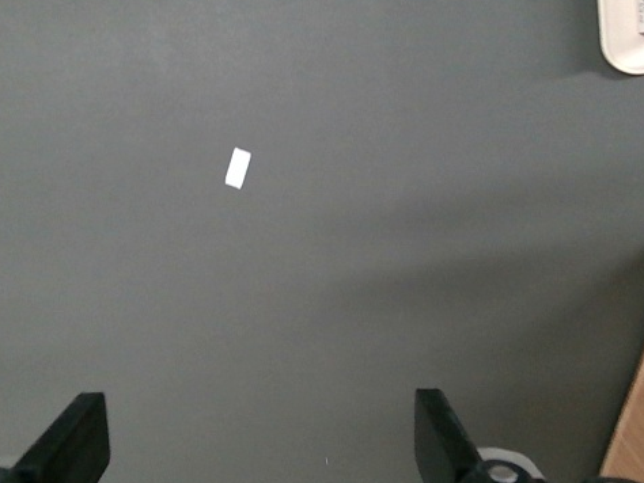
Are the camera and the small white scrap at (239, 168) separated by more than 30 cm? Yes.
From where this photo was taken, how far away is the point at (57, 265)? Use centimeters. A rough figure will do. 56 cm.
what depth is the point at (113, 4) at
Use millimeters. 484 mm.
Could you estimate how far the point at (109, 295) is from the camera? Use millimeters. 569 mm.
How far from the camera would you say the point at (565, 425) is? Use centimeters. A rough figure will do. 60 cm.
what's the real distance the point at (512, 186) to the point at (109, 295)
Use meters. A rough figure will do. 0.44 m.
